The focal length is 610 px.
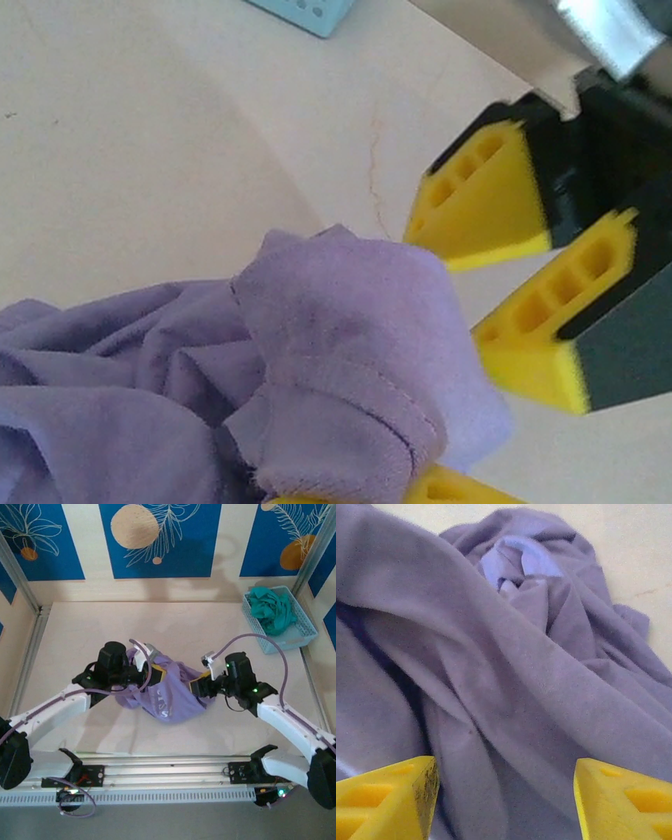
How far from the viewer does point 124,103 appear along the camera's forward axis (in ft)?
1.379

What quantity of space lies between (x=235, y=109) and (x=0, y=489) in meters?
0.311

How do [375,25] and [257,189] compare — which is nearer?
[257,189]

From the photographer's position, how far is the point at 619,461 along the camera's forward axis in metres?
0.363

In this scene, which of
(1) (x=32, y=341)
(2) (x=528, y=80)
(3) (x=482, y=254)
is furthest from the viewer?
(2) (x=528, y=80)

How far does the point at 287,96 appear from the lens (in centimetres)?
47.9

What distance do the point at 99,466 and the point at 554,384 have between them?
15.3 cm

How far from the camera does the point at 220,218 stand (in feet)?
1.263

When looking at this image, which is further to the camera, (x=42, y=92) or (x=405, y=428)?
(x=42, y=92)

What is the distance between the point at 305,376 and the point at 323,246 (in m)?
0.023

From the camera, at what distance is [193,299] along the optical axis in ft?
0.945

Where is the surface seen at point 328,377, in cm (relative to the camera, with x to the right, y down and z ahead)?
(-0.1, 1.7, 8.5)

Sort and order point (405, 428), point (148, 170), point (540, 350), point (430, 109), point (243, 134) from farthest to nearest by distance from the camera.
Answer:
point (430, 109), point (243, 134), point (148, 170), point (540, 350), point (405, 428)

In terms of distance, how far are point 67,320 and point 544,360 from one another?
0.208m

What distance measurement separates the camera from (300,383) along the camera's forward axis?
8.8cm

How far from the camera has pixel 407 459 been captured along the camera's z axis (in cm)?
7.7

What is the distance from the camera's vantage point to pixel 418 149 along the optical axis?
0.490 metres

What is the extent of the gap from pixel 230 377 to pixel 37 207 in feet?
0.565

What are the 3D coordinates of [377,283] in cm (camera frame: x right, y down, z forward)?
(0.6, 0.5, 9.4)

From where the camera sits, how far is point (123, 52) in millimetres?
451

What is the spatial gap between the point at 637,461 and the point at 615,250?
273mm

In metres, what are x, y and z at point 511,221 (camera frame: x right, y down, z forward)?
(0.064, -0.011, 0.219)

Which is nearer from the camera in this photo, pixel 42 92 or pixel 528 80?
pixel 42 92
